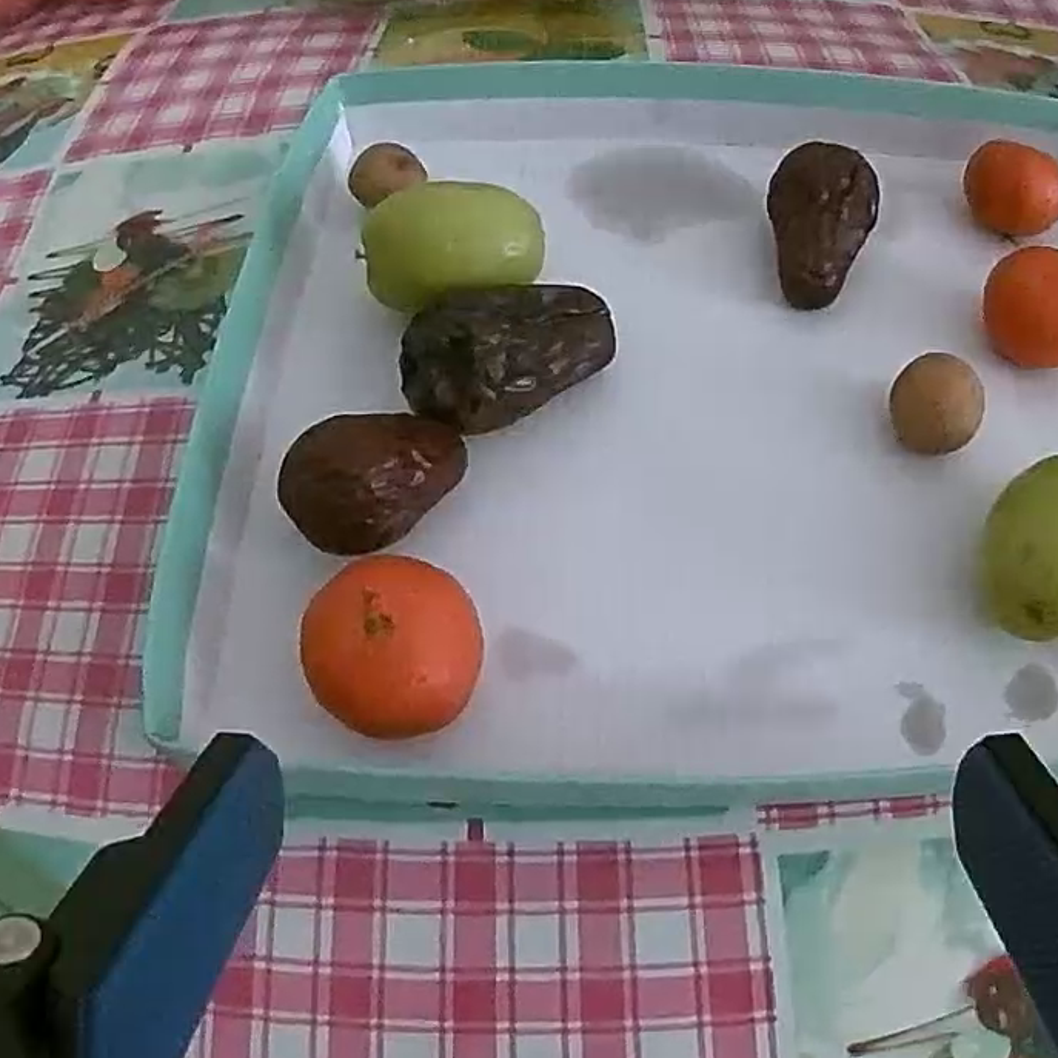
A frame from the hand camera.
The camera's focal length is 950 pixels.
Wedging a spacer between the dark brown fruit at (482, 353) and the green apple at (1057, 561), should it be placed just right or left of the dark brown fruit at (482, 353) in the image?
Answer: right
Trimming the picture strip by strip from its top, does the dark wrinkled avocado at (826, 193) survive longer than the dark brown fruit at (482, 353)?
Answer: no
Should someone behind the camera, looking the same way, grab the dark wrinkled avocado with their right or left hand to avoid reaching across their body?
Answer: right
Suppose the green apple moved straight down the image without any sideways drift. Would it end up in the left half of the frame?
Answer: no
If I tell you to grab whichever is farther right in the image, which do you take, the dark wrinkled avocado or the dark brown fruit at (482, 353)?
Answer: the dark wrinkled avocado
